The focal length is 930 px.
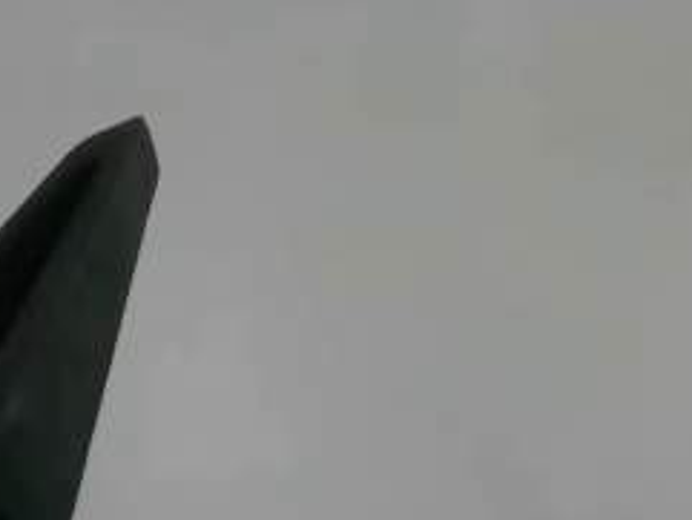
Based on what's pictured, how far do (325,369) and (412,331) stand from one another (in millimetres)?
28

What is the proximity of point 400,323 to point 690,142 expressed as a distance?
0.431 feet

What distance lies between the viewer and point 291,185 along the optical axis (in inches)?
13.12

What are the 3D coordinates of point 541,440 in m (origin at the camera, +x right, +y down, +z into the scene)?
(0.054, 0.049, 0.253)

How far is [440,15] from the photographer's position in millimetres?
396

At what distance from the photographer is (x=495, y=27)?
38.7 centimetres

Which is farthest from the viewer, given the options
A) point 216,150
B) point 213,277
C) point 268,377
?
point 216,150

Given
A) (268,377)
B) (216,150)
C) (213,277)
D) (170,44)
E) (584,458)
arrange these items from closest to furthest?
(584,458), (268,377), (213,277), (216,150), (170,44)

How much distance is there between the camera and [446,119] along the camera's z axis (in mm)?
348

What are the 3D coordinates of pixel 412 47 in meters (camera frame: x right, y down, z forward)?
(0.028, -0.089, 0.383)

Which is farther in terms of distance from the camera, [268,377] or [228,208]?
[228,208]

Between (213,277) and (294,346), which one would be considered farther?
(213,277)

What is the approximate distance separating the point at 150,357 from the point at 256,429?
0.044 m

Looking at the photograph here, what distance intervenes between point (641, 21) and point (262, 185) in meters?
0.177

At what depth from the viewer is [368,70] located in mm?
375

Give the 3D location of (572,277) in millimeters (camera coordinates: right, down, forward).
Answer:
(72, 5, 290)

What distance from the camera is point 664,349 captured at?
0.267 m

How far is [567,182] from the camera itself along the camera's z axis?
0.319 metres

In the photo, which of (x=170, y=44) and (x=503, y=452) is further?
(x=170, y=44)

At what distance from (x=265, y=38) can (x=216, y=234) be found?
115mm

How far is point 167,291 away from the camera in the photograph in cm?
30.5

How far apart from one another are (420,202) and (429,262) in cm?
2.8

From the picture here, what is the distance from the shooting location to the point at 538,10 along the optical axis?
1.288 ft
